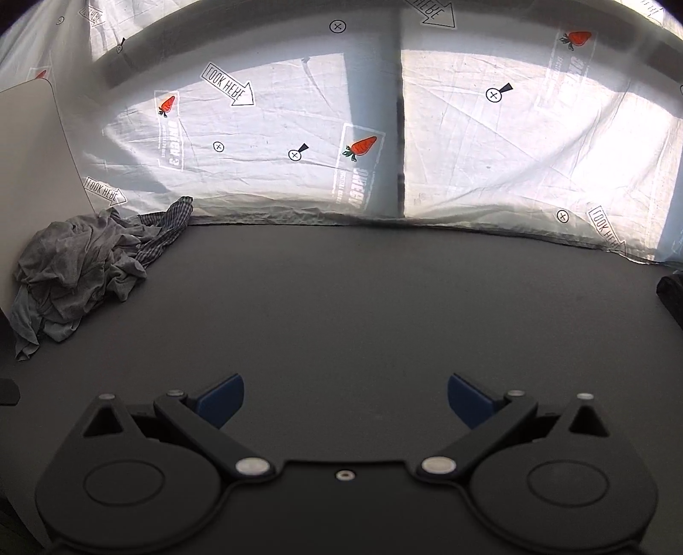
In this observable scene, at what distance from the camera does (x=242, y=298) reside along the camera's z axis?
48.1cm

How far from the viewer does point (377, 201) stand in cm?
62.3

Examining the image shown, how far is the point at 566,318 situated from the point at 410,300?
24.5cm

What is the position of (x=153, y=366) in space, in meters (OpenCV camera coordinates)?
(-0.271, 0.098, 0.373)

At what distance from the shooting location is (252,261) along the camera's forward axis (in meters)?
0.57

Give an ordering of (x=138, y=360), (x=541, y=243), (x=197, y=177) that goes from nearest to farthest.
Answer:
(x=138, y=360)
(x=541, y=243)
(x=197, y=177)

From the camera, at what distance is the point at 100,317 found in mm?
467

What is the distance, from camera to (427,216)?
612 mm

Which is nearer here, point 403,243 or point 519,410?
point 519,410

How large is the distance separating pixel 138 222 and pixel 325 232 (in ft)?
1.83

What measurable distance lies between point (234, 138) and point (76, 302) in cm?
47.6

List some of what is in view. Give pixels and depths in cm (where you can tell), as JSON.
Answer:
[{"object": "white panel", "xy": [30, 171]}, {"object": "white printed sheet", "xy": [469, 162], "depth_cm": 52.2}, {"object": "stacked clothes", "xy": [672, 294]}]

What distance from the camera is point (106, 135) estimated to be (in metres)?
0.58

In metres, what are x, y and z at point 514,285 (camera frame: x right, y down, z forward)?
(0.265, -0.016, 0.461)

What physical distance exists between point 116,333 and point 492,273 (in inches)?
25.25

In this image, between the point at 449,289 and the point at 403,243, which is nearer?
the point at 449,289

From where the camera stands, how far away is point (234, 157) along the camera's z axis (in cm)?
63.0

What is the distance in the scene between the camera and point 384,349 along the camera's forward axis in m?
0.38
